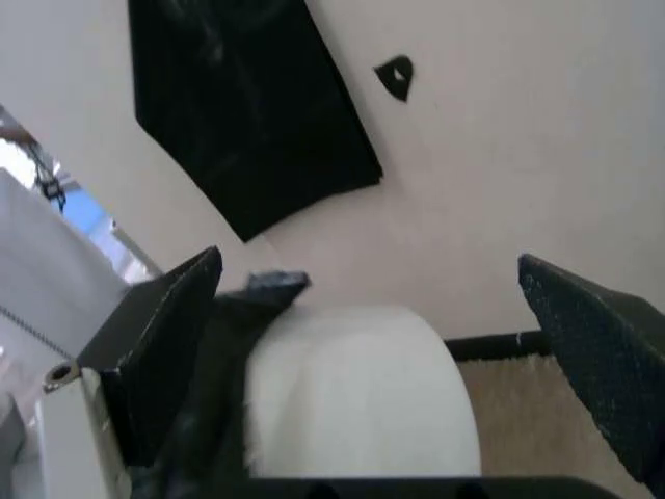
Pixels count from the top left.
distance from camera to pixel [614, 135]: 40 cm
range to pixel [661, 187]: 42 cm
viewer distance to pixel [606, 248]: 49 cm
pixel [569, 66] depth (from camera): 37 cm
pixel [540, 191] z distance from camera: 47 cm
pixel [161, 84] distance from viewpoint: 49 cm
